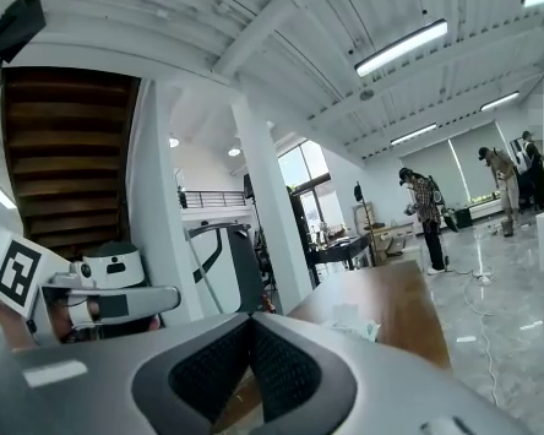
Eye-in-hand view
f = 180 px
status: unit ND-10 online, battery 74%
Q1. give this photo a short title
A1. gripper's view of a bright workspace

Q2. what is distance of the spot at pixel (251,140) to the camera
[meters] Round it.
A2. 1.7 m.

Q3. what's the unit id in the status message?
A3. ND-10

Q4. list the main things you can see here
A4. people, white pillars, wooden stairs, ceiling lights, brown tabletop, black and white square marker, cable on the floor

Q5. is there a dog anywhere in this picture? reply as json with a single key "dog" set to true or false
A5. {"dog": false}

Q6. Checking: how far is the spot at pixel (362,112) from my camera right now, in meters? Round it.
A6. 3.1 m.

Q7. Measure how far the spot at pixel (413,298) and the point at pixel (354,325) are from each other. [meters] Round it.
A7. 0.3 m.

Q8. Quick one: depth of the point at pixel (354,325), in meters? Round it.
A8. 0.5 m.

